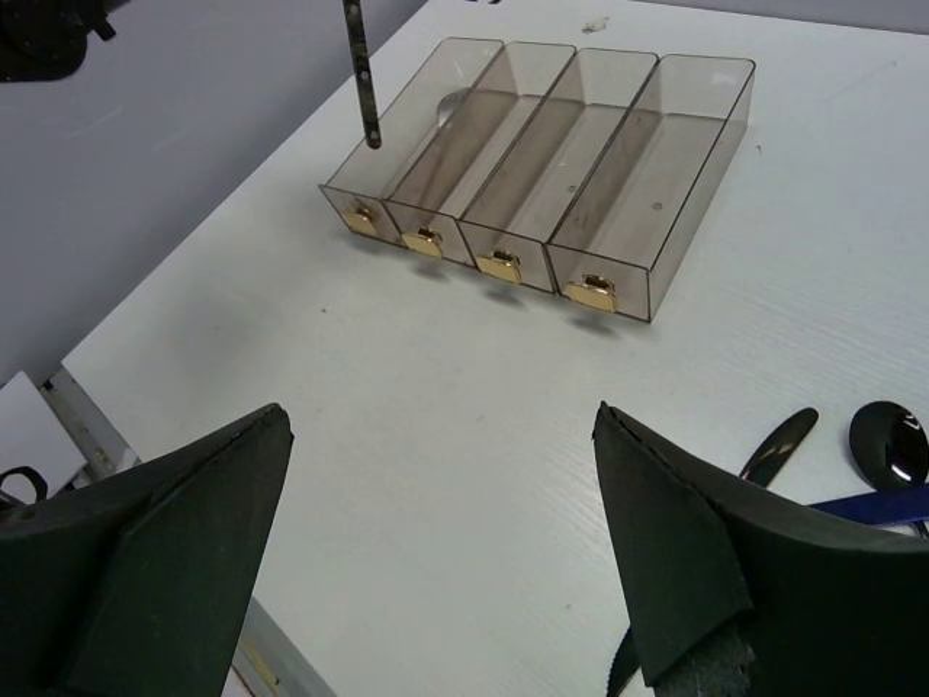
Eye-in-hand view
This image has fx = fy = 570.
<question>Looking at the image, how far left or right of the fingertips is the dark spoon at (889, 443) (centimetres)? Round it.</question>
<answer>25 cm to the right</answer>
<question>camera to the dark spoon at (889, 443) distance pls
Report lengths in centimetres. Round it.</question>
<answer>32 cm</answer>
